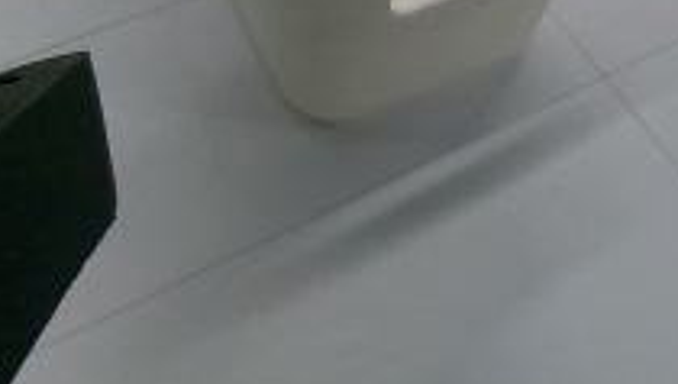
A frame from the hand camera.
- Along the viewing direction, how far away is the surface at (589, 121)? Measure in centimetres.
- 21.6 centimetres.
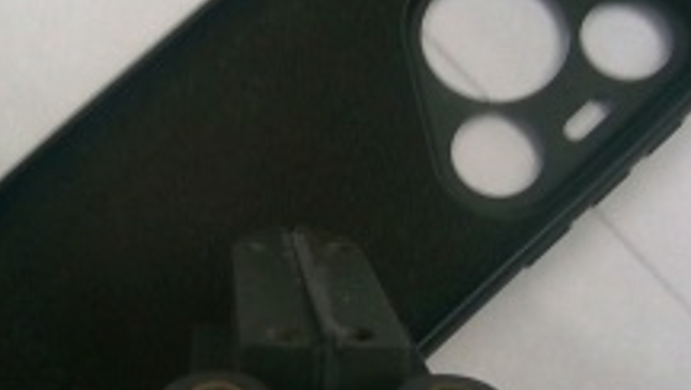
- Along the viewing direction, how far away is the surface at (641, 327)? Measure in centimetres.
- 13.8 centimetres.
